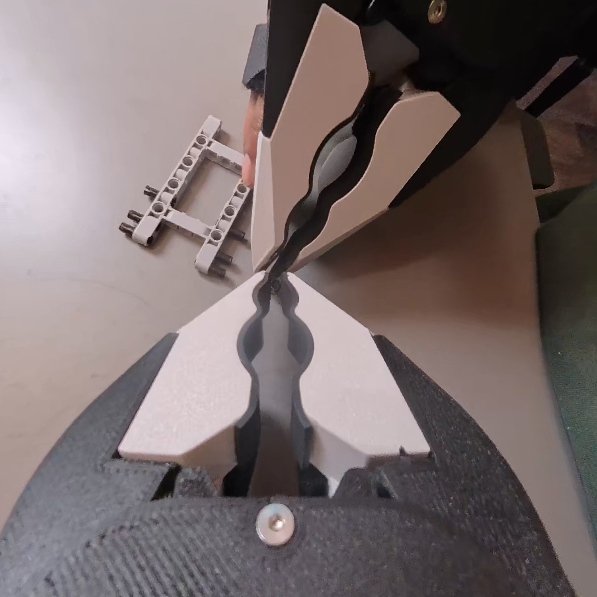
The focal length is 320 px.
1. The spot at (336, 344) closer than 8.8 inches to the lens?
Yes
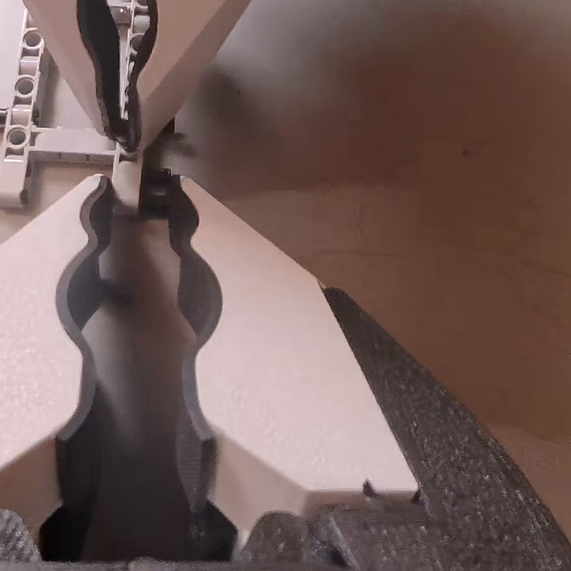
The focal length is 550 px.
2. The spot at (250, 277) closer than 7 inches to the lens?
Yes
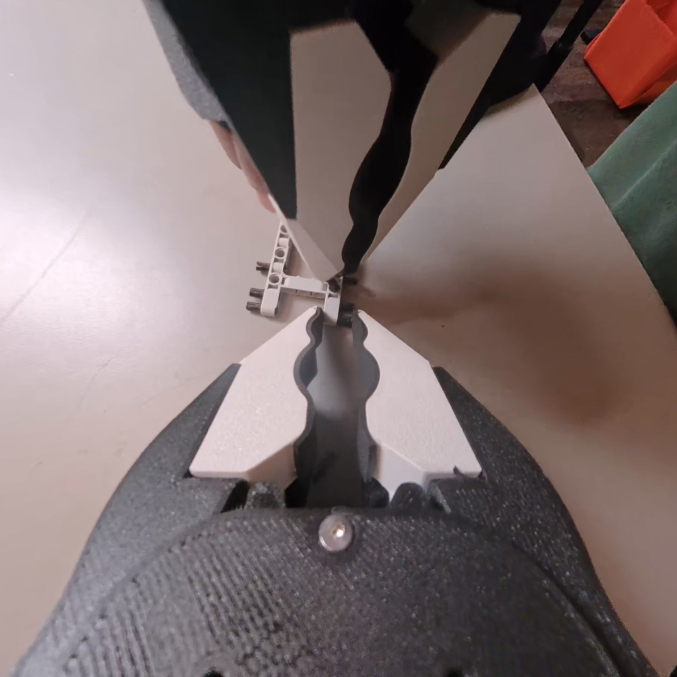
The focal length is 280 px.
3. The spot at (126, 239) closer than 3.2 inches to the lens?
No
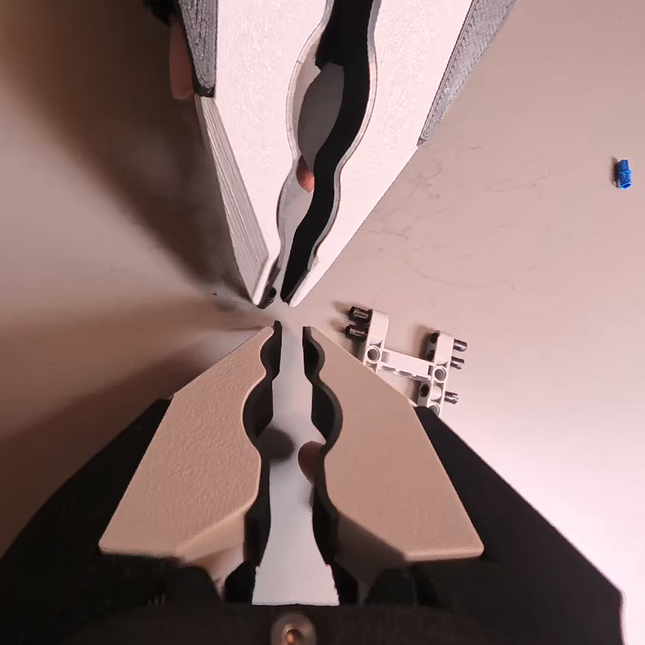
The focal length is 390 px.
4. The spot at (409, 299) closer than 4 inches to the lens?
No
